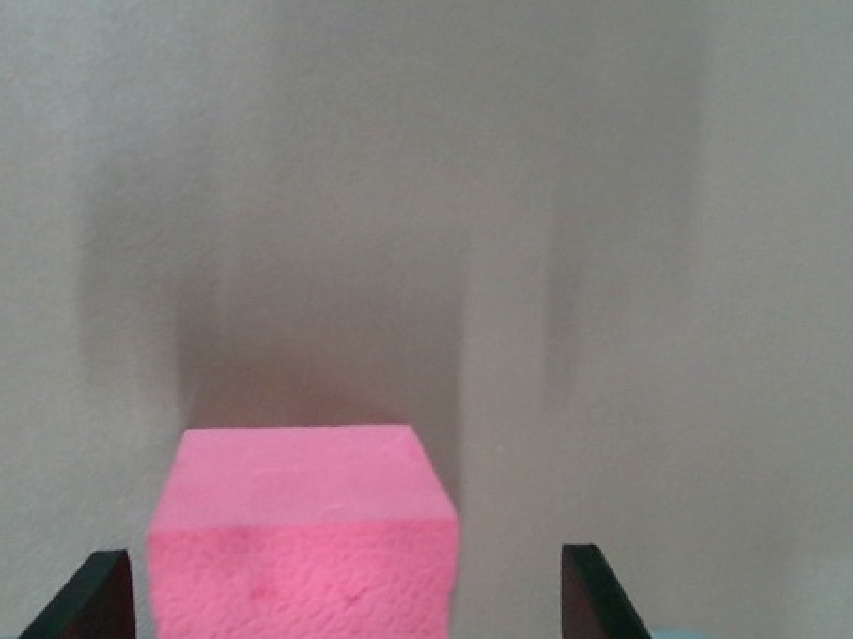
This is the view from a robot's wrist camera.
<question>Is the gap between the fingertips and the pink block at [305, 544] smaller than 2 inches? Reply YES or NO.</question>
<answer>YES.</answer>
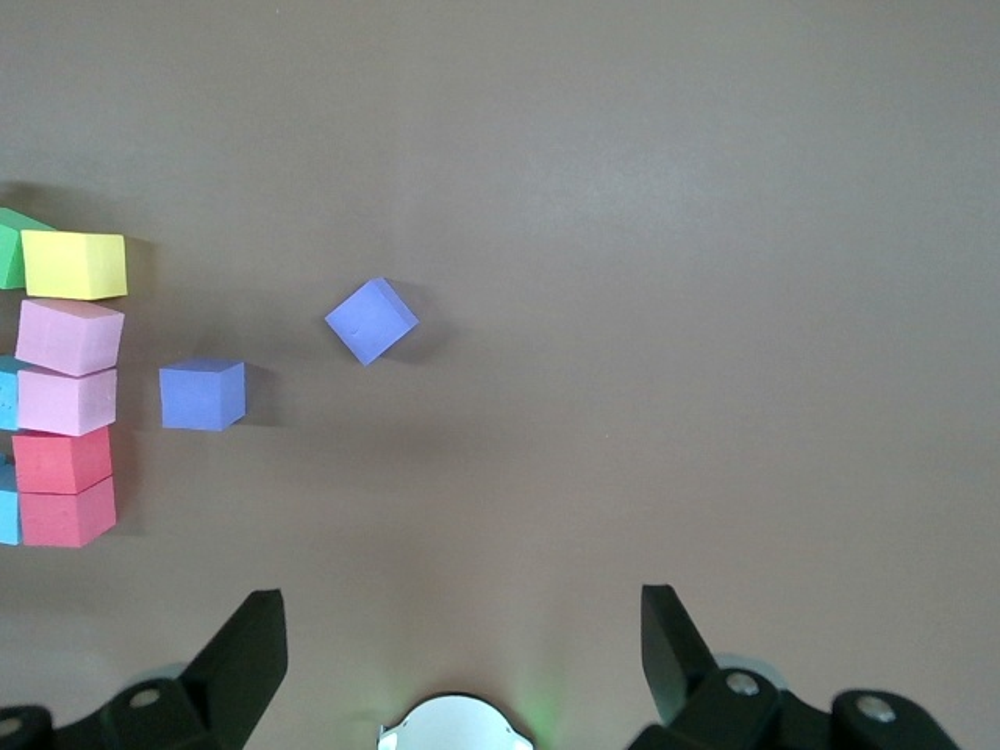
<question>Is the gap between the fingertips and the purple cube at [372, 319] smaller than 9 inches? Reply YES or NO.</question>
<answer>NO.</answer>
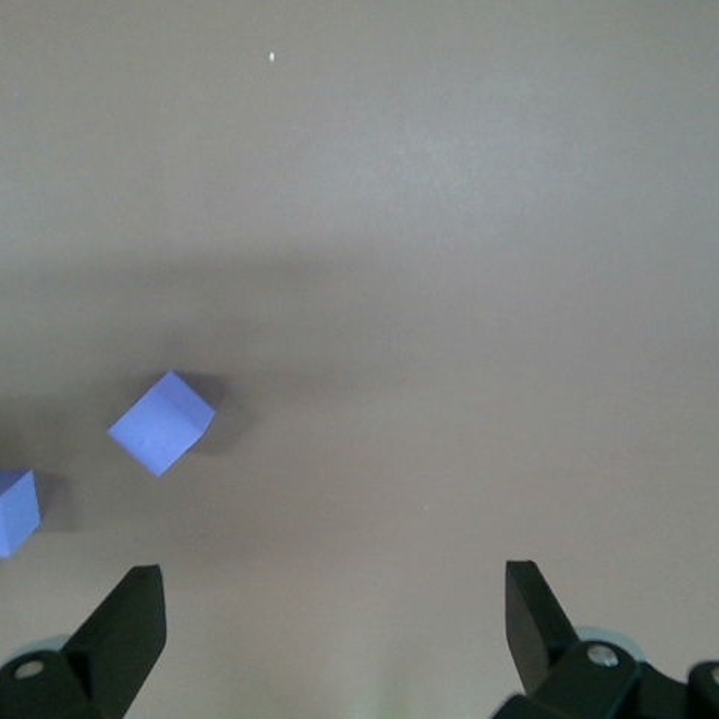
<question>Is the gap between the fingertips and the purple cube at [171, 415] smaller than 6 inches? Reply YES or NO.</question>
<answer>NO.</answer>
